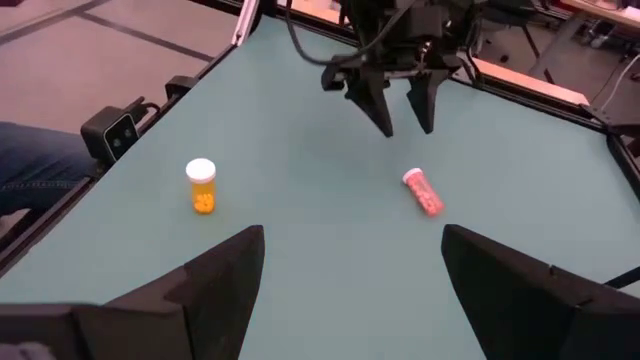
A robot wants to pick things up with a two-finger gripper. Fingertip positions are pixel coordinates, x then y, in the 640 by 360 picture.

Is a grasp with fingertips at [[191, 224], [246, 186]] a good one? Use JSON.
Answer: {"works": false, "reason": "slips"}

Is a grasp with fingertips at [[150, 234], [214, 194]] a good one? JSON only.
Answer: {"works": false, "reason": "finger_hits_object"}

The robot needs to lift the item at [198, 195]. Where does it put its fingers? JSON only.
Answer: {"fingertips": [[177, 190], [226, 185]]}

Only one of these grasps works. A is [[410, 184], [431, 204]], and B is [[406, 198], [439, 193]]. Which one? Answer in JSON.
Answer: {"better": "B", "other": "too_narrow"}

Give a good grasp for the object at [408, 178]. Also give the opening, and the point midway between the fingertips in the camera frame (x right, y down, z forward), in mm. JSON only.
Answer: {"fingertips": [[396, 172], [447, 217]], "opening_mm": 87, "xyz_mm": [129, 17, 419]}

